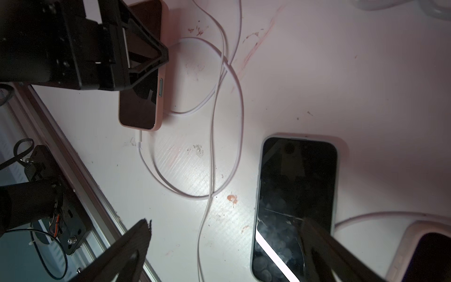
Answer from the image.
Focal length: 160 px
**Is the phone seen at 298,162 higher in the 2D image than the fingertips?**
yes

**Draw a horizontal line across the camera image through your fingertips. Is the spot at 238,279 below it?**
yes

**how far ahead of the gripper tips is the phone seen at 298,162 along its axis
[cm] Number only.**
7.2

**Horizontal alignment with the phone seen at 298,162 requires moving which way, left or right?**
right

